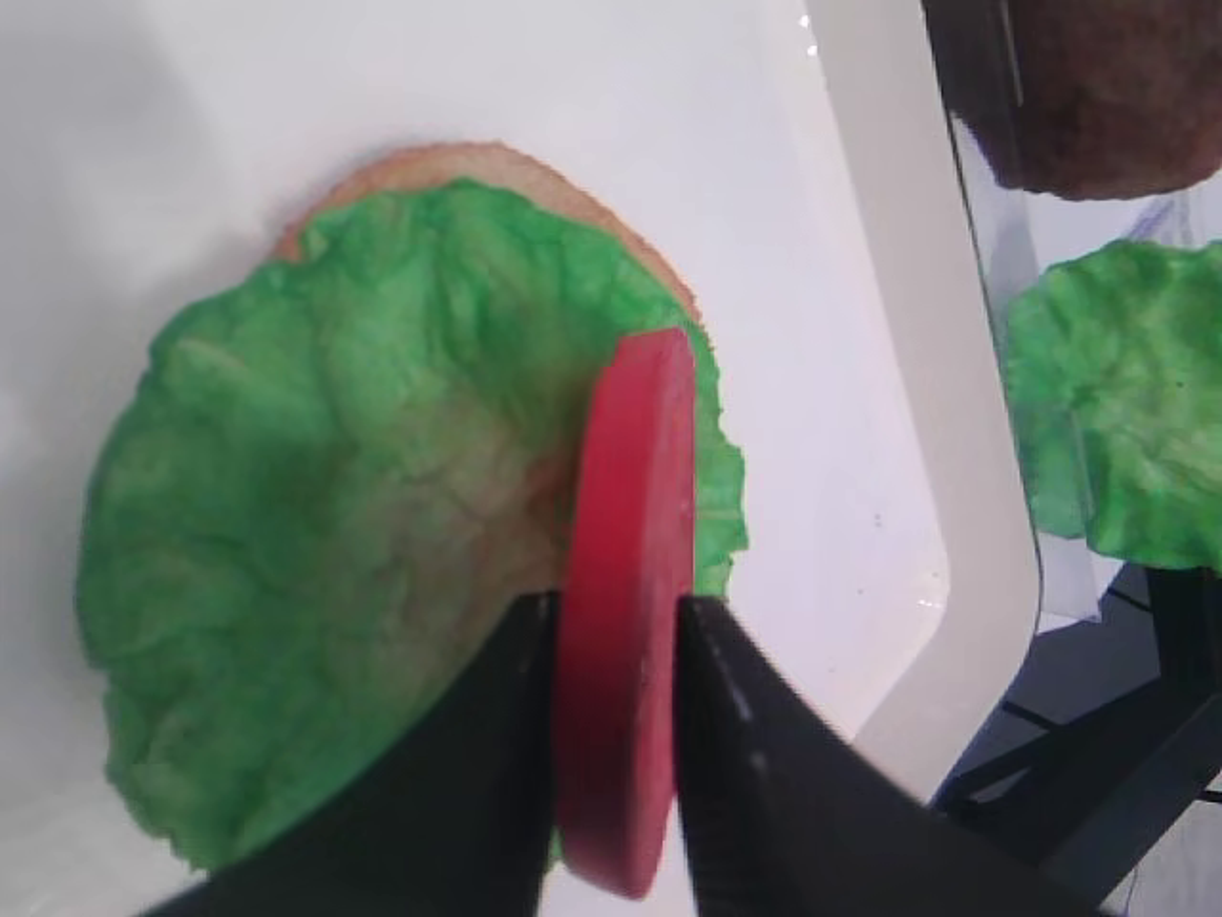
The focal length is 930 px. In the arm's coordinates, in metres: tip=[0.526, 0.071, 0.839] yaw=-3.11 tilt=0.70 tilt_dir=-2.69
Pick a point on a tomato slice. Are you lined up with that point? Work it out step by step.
Tomato slice: pixel (627, 612)
Going straight down, the gripper lands at: (474, 570)
Error right in the picture ≈ -0.015 m (measured in the arm's xy plane; from this camera angle, the point appears right of the landing spot)
Error up in the picture ≈ 0.009 m (measured in the arm's xy plane; from this camera angle, the point appears below the landing spot)
Picture right, in the arm's axes = (cos(yaw), sin(yaw)) = (cos(-3.11), sin(-3.11)) = (-1.000, -0.032)
Picture up, in the arm's axes = (-sin(yaw), cos(yaw)) = (0.032, -1.000)
Move = error right × picture right + error up × picture up = -0.015 × (-1.000, -0.032) + 0.009 × (0.032, -1.000) = (0.015, -0.009) m
Target = tip + move = (0.526, 0.071) + (0.015, -0.009) = (0.541, 0.062) m
Distance to move = √(0.015² + (-0.009)²) = 0.017 m
Lined up (within 0.02 m)? 0.017 < 0.02, so yes
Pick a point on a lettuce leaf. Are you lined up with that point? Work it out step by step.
Lettuce leaf: pixel (363, 572)
Going straight down, the gripper lands at: (474, 570)
Error right in the picture ≈ -0.019 m
Error up in the picture ≈ 0.004 m
Picture right, in the arm's axes = (cos(yaw), sin(yaw)) = (cos(-3.11), sin(-3.11)) = (-1.000, -0.032)
Picture up, in the arm's axes = (-sin(yaw), cos(yaw)) = (0.032, -1.000)
Move = error right × picture right + error up × picture up = -0.019 × (-1.000, -0.032) + 0.004 × (0.032, -1.000) = (0.019, -0.003) m
Target = tip + move = (0.526, 0.071) + (0.019, -0.003) = (0.545, 0.068) m
Distance to move = √(0.019² + (-0.003)²) = 0.019 m
Lined up (within 0.02 m)? 0.019 < 0.02, so yes
